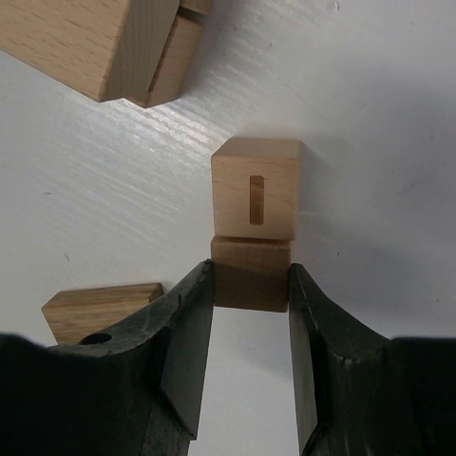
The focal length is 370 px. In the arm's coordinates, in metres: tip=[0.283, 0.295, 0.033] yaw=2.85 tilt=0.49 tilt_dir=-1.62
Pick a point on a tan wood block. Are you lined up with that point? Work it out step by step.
Tan wood block: at (186, 32)
Going straight down, the gripper lands at: (251, 272)
Offset right in the image ≈ -0.021 m
Offset up in the image ≈ 0.086 m
Image right, in the arm's axes = (cos(yaw), sin(yaw)) = (cos(2.85), sin(2.85)) = (-0.958, 0.287)
Image up, in the arm's axes = (-sin(yaw), cos(yaw)) = (-0.287, -0.958)
Move = offset right × image right + offset up × image up = -0.021 × (-0.958, 0.287) + 0.086 × (-0.287, -0.958) = (-0.005, -0.088) m
Target = tip + move = (0.283, 0.295) + (-0.005, -0.088) = (0.278, 0.207) m
Distance to move = √((-0.005)² + (-0.088)²) = 0.088 m
Lined up (within 0.02 m)? 0.088 ≥ 0.02, so no
